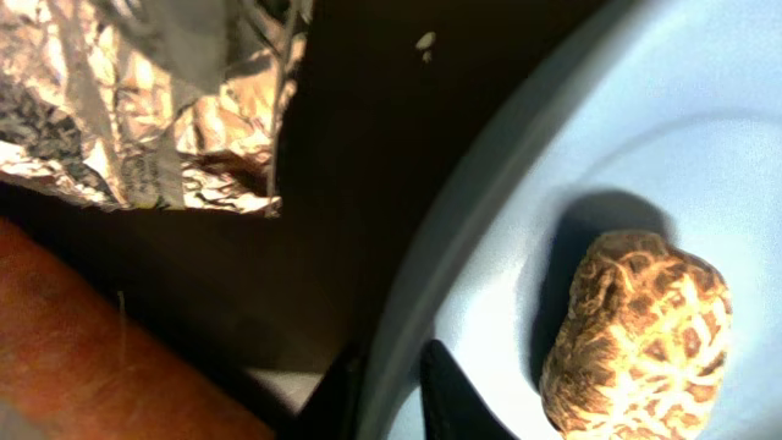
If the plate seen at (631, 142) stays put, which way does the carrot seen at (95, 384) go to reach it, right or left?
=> right
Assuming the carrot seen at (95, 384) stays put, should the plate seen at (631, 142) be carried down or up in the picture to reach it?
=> down
